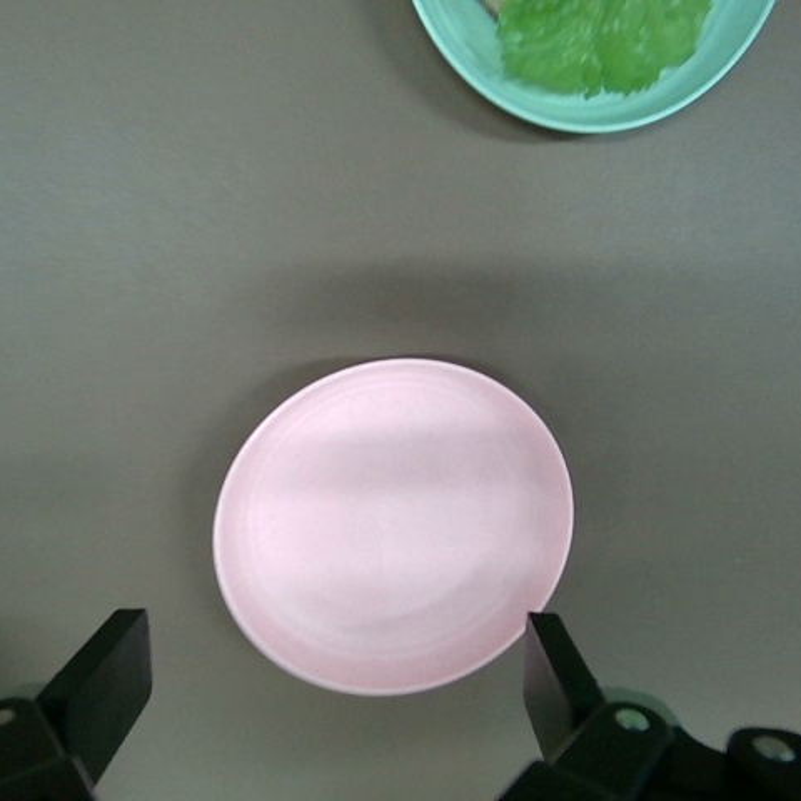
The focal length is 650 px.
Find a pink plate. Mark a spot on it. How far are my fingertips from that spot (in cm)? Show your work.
Where the fingertips would meet: pixel (336, 652), depth ≈ 16.4 cm
Pink plate: pixel (392, 534), depth ≈ 37.3 cm
Ahead = object depth - fingertip depth = 37.3 - 16.4 = 20.9 cm
Right of the fingertips ≈ 1.9 cm
Down from the fingertips ≈ 1.1 cm
Distance = √(ahead² + right² + down²) = √(20.9² + 1.9² + 1.1²) = 21.0 cm
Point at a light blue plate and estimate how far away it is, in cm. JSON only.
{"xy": [459, 25], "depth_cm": 30.3}
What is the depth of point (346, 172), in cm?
32.7
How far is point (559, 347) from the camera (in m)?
0.365
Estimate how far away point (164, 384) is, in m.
0.340
